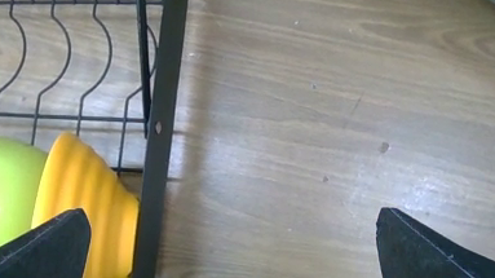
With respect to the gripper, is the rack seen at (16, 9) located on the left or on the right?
The answer is left.
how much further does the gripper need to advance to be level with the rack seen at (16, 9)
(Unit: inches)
That'd be 11.1 inches.
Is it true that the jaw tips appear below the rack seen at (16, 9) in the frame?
Yes.
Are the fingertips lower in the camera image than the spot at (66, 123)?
Yes.
